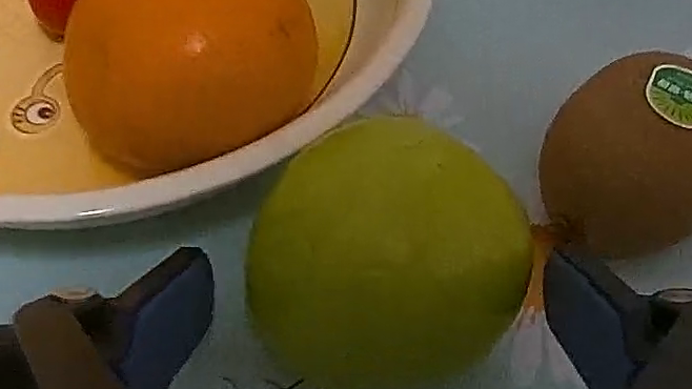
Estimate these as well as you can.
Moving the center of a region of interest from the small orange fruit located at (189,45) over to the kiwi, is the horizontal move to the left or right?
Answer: right
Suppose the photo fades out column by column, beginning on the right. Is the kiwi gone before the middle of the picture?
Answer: yes
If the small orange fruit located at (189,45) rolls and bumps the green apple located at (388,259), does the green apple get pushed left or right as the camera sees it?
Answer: right
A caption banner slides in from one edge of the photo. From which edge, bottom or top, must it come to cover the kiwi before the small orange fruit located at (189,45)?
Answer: bottom
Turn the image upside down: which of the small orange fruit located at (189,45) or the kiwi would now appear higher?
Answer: the kiwi
